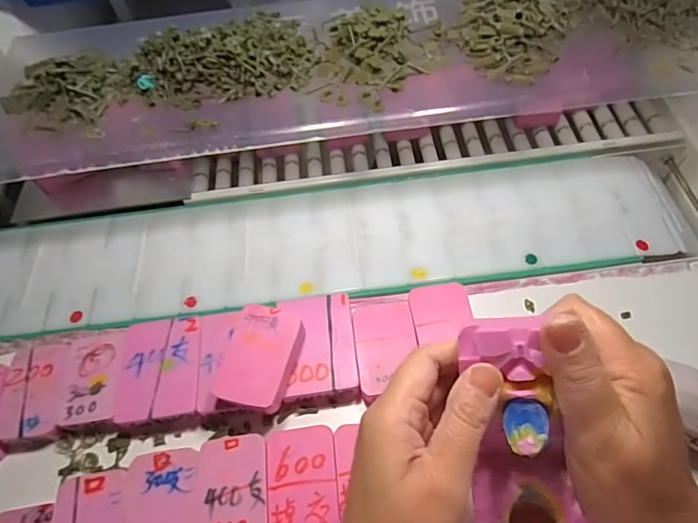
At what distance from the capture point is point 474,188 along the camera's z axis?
0.430 meters

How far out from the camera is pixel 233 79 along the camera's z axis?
1.258 feet

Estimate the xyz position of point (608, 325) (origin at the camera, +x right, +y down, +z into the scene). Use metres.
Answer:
(0.120, 0.030, 0.210)

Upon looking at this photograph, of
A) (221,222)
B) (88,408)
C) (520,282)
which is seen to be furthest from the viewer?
(221,222)

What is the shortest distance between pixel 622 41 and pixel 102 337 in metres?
0.483

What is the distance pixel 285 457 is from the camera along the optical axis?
31.1cm

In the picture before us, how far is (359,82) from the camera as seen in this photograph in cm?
37.9

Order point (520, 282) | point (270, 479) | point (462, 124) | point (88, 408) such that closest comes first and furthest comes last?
point (270, 479) → point (88, 408) → point (520, 282) → point (462, 124)

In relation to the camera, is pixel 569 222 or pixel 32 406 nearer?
pixel 32 406

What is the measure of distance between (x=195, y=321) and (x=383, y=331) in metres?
0.148

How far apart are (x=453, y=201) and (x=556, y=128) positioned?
156 mm

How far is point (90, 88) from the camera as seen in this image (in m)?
0.392

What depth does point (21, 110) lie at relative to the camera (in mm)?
396

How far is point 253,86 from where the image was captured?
1.249ft

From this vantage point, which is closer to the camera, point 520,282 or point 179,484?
point 179,484

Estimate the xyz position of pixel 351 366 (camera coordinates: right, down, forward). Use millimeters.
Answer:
(2, 77, 341)

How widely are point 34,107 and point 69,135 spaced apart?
0.045 metres

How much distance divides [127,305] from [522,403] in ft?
1.081

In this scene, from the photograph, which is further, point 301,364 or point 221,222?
point 221,222

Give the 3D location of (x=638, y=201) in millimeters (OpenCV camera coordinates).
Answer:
(259, -53, 412)

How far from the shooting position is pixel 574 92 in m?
0.451

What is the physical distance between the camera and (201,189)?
0.479 m

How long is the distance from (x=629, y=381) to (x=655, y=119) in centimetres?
39.4
